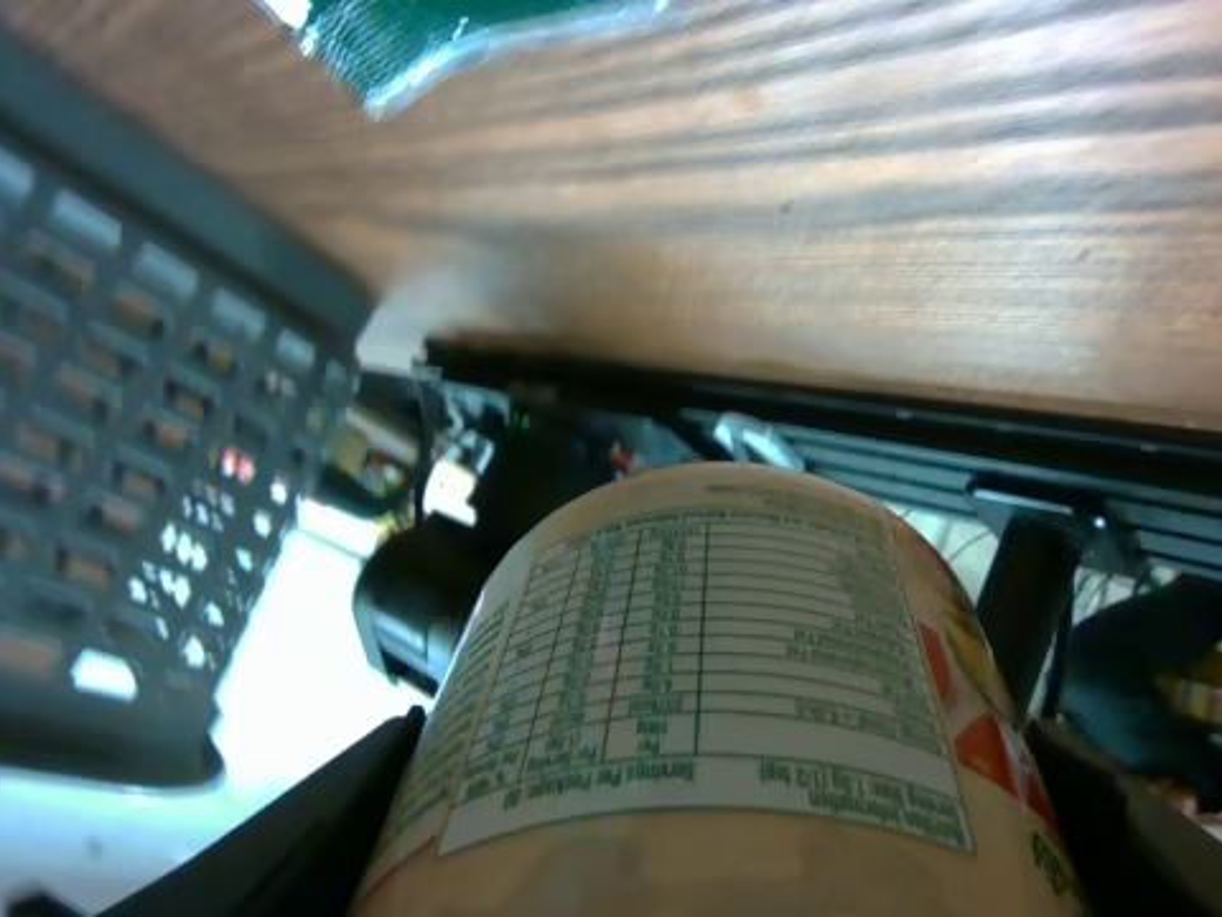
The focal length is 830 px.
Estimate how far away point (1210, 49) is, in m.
0.121
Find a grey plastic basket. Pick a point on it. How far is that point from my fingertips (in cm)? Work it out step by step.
Where the fingertips would meet: pixel (724, 759), depth ≈ 9.5 cm
Grey plastic basket: pixel (131, 398), depth ≈ 38.6 cm
Forward = object depth - fingertip depth = 38.6 - 9.5 = 29.1 cm
Right of the fingertips ≈ -28.0 cm
Down from the fingertips ≈ -6.2 cm
Straight-line distance = √(forward² + right² + down²) = √(29.1² + (-28.0)² + (-6.2)²) = 40.9 cm
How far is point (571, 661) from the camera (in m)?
0.073
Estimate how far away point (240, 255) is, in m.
0.413
